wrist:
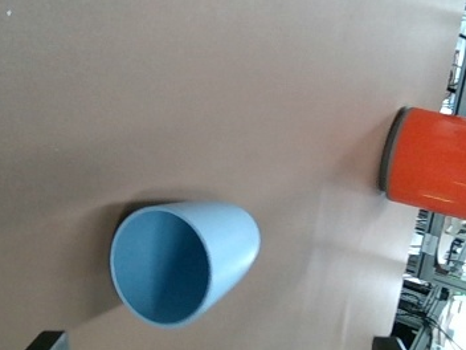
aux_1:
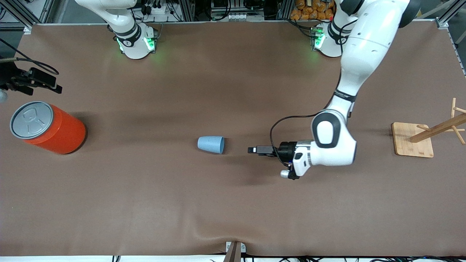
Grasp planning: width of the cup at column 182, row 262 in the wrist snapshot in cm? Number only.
10.1

